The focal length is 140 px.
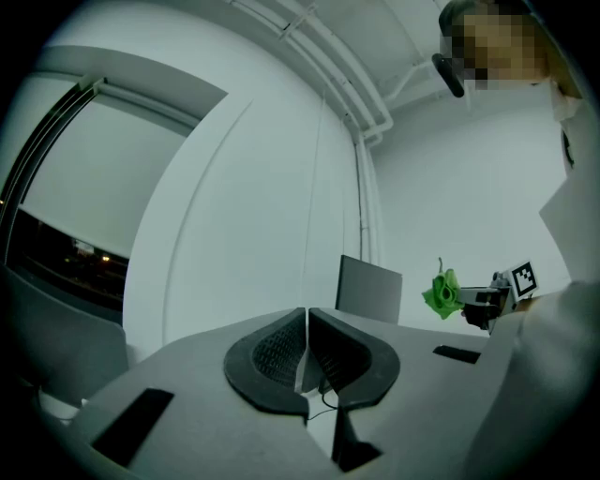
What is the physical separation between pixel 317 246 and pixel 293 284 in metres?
0.22

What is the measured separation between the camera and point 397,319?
657 mm

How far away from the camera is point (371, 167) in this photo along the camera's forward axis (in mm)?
1373

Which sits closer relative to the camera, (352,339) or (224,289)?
(352,339)

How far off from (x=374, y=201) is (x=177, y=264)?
4.637 ft

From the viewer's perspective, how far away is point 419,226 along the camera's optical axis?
1.04 metres

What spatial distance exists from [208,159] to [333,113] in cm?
143.8

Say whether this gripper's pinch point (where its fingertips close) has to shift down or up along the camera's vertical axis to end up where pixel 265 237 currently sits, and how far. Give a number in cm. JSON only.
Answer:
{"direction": "up", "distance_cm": 5.8}

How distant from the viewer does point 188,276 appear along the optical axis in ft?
0.97

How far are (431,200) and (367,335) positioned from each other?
1529mm

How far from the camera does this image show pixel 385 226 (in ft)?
4.03

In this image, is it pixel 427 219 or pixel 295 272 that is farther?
pixel 427 219

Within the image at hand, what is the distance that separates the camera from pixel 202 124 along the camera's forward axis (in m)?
0.31

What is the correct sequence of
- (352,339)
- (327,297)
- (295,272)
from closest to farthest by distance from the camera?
(352,339), (295,272), (327,297)

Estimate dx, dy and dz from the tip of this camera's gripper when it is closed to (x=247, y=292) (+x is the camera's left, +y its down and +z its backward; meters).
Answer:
(0.180, 0.111, -0.290)

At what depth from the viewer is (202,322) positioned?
0.960 feet

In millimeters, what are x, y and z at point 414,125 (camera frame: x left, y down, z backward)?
(-1452, -1494, -1263)

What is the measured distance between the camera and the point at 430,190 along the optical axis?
103.0cm

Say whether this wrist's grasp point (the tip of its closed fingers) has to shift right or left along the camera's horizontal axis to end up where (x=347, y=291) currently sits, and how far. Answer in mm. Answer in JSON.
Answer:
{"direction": "right", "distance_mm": 102}

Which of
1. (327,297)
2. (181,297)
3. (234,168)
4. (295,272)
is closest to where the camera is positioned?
(181,297)

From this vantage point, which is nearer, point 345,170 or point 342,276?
point 342,276

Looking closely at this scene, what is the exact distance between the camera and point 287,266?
0.52 metres

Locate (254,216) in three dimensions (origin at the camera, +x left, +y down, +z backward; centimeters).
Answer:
(16.4, -7.7, -45.5)

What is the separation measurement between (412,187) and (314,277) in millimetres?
1341

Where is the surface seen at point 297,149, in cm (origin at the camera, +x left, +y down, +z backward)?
(3.1, -46.2, -66.0)

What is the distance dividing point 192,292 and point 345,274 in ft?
1.28

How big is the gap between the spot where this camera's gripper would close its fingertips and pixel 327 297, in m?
0.61
